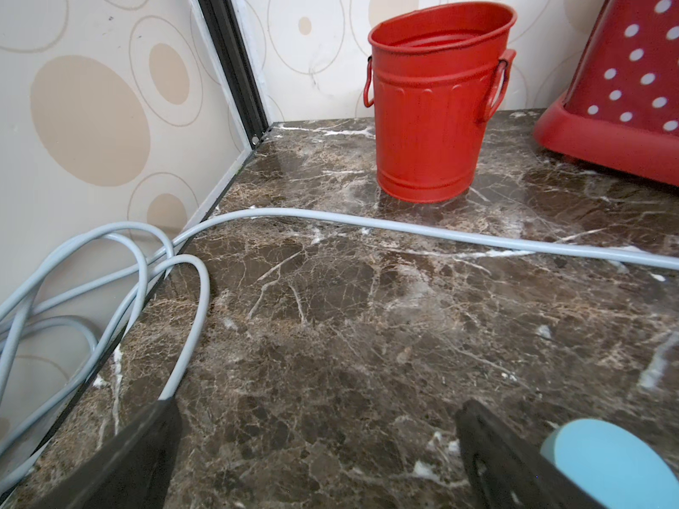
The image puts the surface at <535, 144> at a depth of 297 mm.
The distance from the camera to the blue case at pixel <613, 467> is 123 mm.
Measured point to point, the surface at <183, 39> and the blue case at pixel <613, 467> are 487 mm apart.
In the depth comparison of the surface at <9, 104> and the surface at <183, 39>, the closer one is the surface at <9, 104>.
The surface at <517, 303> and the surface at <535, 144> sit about 183 mm from each other.
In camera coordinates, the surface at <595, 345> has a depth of 174 mm.
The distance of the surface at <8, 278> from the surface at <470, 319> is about 333 mm.
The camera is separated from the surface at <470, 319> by 192 mm.
